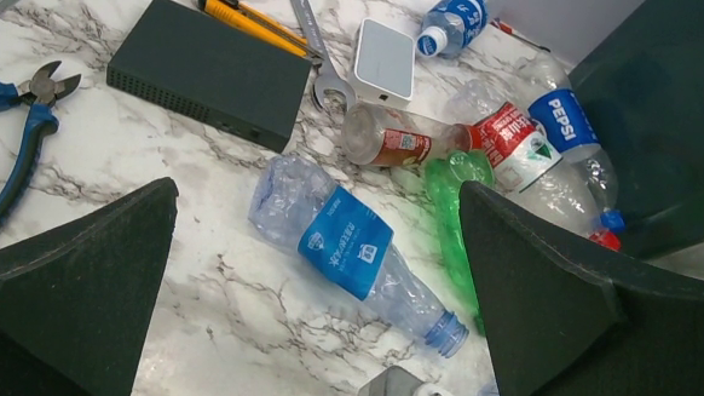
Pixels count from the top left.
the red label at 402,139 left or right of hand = right
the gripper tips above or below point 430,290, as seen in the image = above
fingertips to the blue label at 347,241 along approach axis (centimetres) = 8.7
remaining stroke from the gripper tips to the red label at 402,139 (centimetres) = 18.1
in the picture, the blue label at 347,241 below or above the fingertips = below
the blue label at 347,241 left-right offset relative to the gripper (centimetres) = 1.3 to the right
